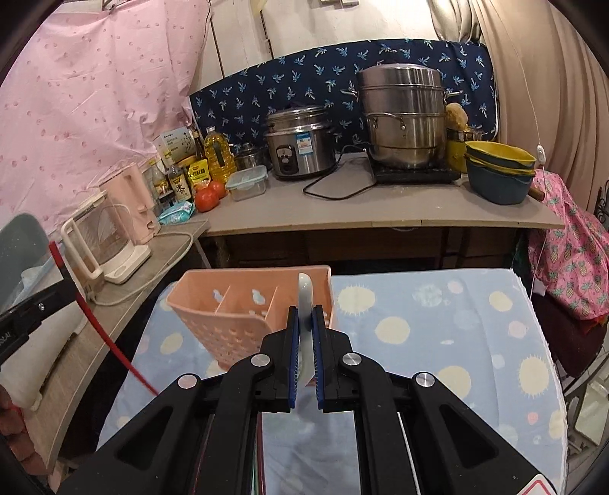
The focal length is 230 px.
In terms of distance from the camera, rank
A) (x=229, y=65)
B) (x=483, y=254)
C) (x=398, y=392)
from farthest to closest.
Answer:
(x=229, y=65) > (x=483, y=254) > (x=398, y=392)

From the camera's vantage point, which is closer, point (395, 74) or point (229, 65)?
point (395, 74)

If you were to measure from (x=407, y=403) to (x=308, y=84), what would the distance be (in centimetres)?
107.7

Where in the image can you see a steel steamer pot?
(403, 118)

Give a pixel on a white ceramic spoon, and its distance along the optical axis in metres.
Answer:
[304,289], 0.111 metres

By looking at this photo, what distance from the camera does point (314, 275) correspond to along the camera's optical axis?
233 mm

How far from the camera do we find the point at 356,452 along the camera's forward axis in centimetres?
18.5

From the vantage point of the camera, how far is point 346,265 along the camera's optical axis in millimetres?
816

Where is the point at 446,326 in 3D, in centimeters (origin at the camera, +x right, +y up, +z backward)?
(20.3, -10.3, -28.8)

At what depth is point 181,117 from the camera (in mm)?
934

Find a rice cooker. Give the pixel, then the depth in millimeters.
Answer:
[300,140], 717 millimeters

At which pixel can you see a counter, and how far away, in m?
(380,213), 0.534 m

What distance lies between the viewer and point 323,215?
0.570 m

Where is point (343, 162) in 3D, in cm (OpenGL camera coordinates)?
(15.7, 39.5, -93.2)

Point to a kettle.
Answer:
(102, 243)

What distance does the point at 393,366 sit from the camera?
0.864ft

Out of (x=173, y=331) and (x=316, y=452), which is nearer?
(x=316, y=452)

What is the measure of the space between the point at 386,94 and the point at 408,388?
67.2cm

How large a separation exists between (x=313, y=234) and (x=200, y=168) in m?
0.578

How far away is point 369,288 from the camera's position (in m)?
0.387

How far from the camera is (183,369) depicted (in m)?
0.314

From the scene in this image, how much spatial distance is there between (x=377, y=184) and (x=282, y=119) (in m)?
0.382
